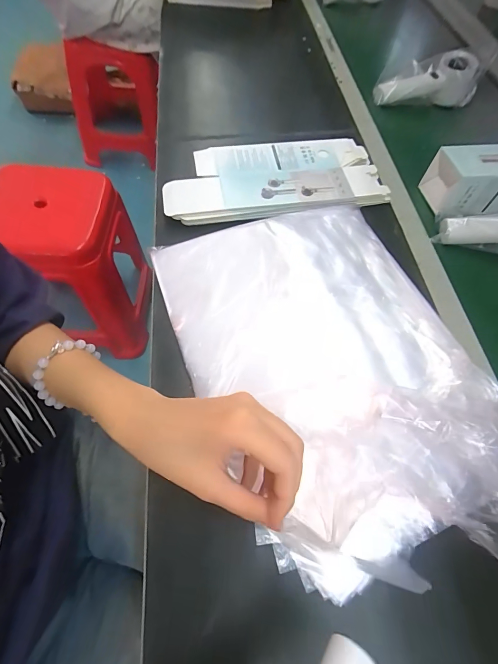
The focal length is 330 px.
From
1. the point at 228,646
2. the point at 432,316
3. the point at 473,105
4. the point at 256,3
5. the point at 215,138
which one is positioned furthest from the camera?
the point at 256,3

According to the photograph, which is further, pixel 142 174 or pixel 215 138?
pixel 142 174

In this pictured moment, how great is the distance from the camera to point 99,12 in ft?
3.13

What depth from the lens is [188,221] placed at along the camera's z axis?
0.40 metres

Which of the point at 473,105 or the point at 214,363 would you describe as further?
the point at 473,105

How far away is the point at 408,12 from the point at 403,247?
0.73 metres

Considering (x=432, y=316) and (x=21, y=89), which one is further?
(x=21, y=89)

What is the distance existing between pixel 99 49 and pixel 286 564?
1.43m

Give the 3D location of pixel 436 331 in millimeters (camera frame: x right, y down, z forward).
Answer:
(177, -1, 314)

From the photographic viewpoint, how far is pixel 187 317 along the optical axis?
338mm

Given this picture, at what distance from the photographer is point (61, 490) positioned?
0.33 meters

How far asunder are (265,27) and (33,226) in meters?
0.64

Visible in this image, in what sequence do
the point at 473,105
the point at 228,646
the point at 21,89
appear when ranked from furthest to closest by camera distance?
the point at 21,89
the point at 473,105
the point at 228,646

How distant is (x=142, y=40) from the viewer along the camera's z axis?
101.7 cm

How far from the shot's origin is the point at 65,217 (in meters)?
0.72

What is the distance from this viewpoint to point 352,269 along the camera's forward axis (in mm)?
353

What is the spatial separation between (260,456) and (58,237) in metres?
0.72

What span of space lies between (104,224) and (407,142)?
0.64m

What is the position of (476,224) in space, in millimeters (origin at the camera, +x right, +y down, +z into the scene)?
(268, -127, 393)

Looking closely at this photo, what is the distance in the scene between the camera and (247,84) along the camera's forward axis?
61.1 cm

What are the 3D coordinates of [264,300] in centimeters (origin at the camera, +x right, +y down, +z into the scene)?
(1.6, -3.0, 32.4)

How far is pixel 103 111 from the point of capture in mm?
1237

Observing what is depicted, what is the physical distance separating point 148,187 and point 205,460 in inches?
56.24
